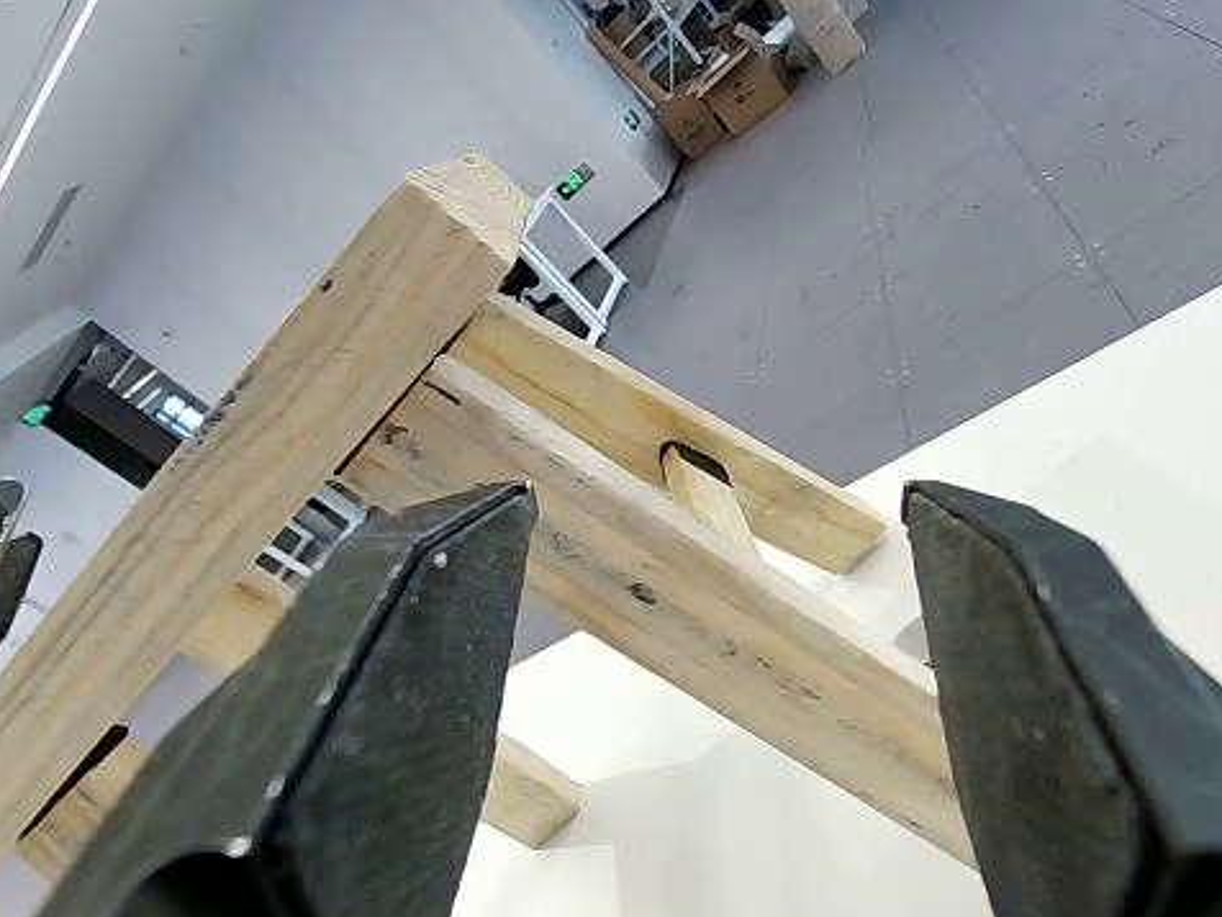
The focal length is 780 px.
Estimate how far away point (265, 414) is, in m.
0.159
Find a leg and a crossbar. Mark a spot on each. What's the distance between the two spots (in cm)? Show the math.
Leg: pixel (250, 461), depth ≈ 16.3 cm
Crossbar: pixel (686, 592), depth ≈ 19.1 cm
Difference across the image ≈ 9.5 cm
Depth difference = 19.1 - 16.3 = 2.8 cm
Total distance = sqrt(difference across the image^2 + depth difference^2) = sqrt(9.5^2 + 2.8^2) = 9.9 cm
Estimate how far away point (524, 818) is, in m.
0.422
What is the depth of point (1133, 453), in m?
0.326
